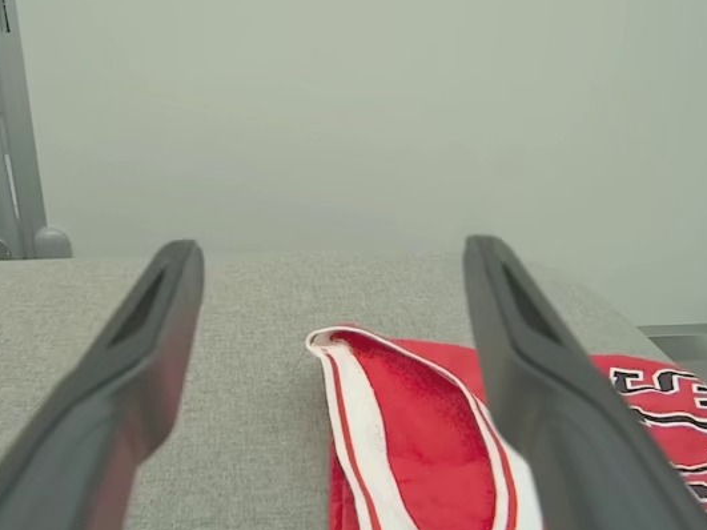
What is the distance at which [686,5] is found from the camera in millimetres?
765

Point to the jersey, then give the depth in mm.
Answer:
(418, 474), 284 mm

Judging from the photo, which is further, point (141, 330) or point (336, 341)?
point (336, 341)

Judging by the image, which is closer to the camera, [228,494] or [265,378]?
[228,494]

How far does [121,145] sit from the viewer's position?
72.5cm

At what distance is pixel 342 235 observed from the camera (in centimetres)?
82.6

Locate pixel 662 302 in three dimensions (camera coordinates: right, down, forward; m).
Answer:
(0.443, 0.053, 0.984)

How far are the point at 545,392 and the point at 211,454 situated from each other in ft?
0.807

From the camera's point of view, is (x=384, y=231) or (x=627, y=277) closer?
(x=384, y=231)

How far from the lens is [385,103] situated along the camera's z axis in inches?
29.80

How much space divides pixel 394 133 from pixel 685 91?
0.368 m

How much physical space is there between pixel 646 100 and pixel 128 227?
25.68 inches

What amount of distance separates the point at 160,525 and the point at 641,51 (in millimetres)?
755

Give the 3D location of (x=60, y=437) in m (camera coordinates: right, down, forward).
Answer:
(-0.032, 0.019, 0.071)

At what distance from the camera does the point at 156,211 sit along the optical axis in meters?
0.773

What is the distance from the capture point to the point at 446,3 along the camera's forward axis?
0.712 m

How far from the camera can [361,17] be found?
0.704m

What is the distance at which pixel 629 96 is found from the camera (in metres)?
0.811
